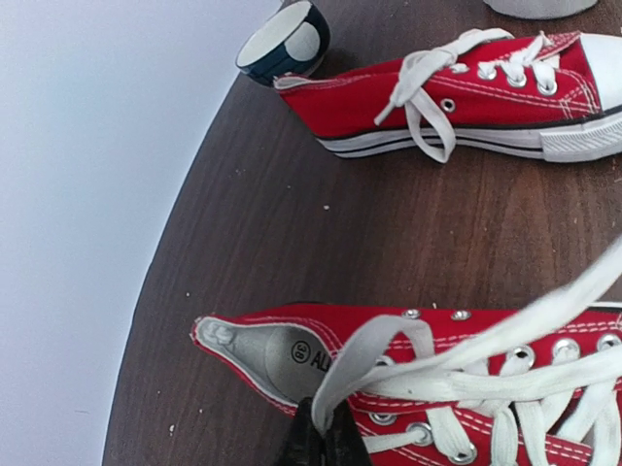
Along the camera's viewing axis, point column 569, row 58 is 12 cm out.
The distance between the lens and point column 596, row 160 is 13 cm.
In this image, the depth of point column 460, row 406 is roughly 9 cm.
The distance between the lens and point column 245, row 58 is 33 cm.
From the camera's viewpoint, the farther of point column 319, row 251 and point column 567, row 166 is point column 319, row 251.
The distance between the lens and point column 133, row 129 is 41 cm.
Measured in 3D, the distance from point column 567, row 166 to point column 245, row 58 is 33 cm.
